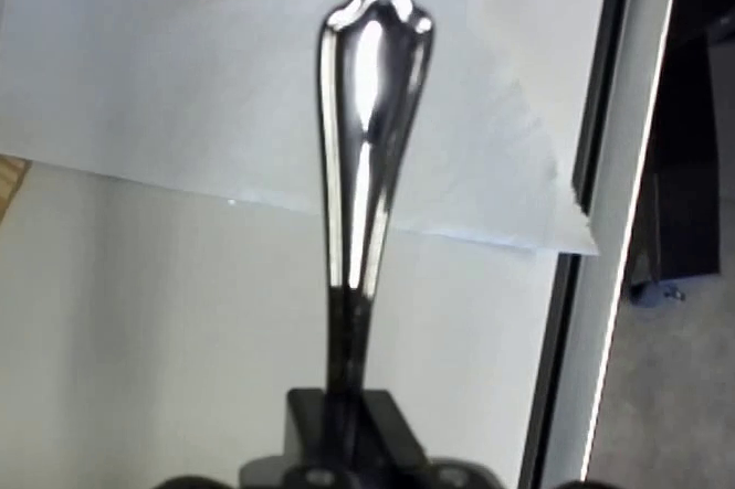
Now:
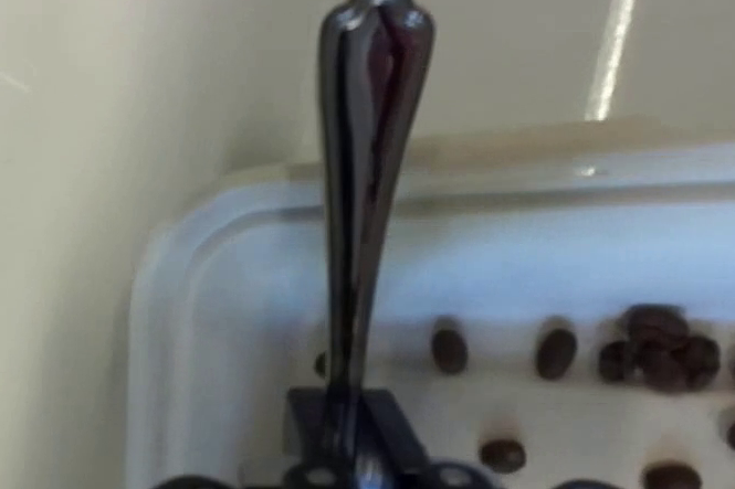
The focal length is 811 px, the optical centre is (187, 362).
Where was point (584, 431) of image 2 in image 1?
out of view
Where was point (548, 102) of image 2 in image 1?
[44, 465]
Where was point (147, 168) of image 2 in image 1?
out of view
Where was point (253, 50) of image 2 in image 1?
out of view
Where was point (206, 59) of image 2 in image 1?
out of view
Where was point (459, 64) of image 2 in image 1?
out of view
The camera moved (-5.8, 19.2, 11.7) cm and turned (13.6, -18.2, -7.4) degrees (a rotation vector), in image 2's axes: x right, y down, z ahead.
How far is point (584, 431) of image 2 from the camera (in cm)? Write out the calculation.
Match in image 1: out of view, so can't triangulate
Depth by eye ≈ 19.0 cm
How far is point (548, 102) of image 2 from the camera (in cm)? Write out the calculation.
Match in image 1: (44, 465)
Lens distortion: small
Corrected for the turn = (44, 465) rotated by (-13.6, 18.2, 7.4) degrees = (278, 666)
Parallax in y = 666 − 102 = 564 px
Pixels from centre = 666 − 362 = 304 px
Depth = (focal length × move down − pixels from centre × move ahead) ÷ parallax = (811 × 19.2 − 304 × 11.7) ÷ 564 = (15571.2 − 3556.8) ÷ 564 = 12014.4 ÷ 564 = 21.3 cm
